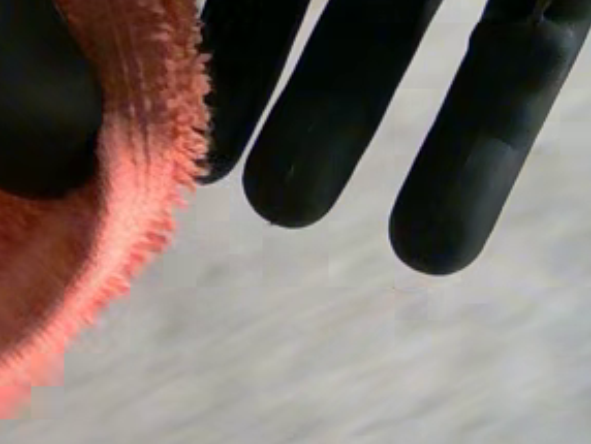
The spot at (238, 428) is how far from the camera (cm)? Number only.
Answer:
59.8
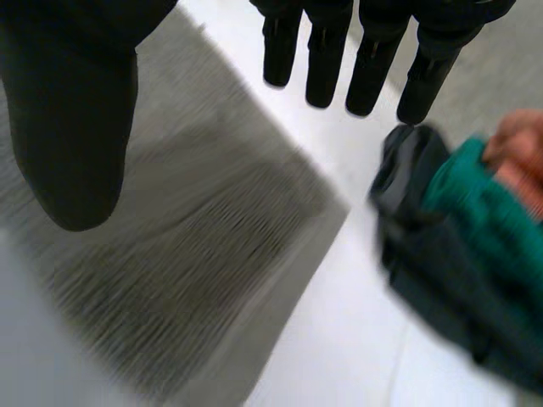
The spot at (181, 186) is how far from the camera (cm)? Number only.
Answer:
18.6
